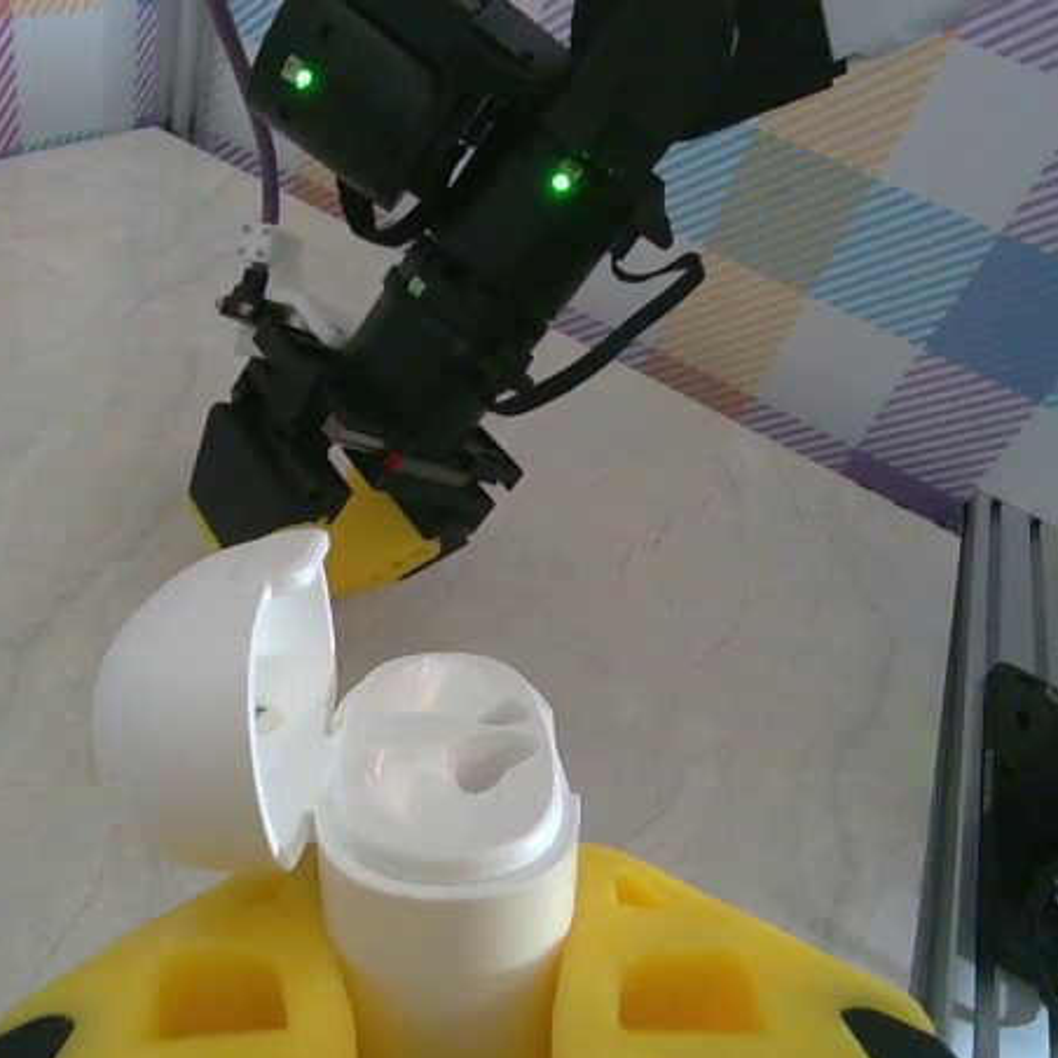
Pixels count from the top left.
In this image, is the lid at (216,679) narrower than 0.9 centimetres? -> No
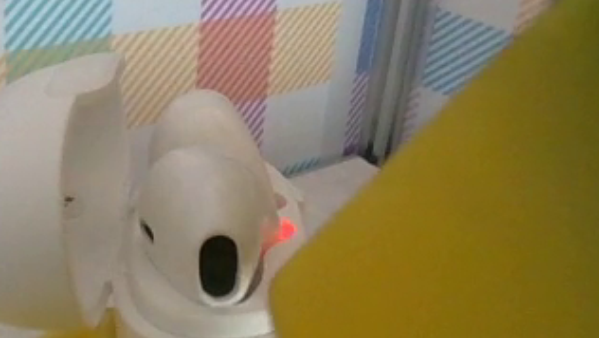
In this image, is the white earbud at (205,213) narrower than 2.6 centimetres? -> Yes
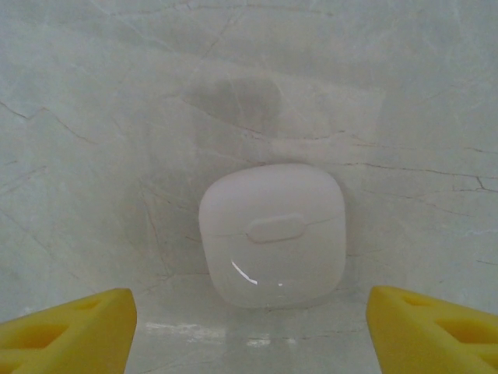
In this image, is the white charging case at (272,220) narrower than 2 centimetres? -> No
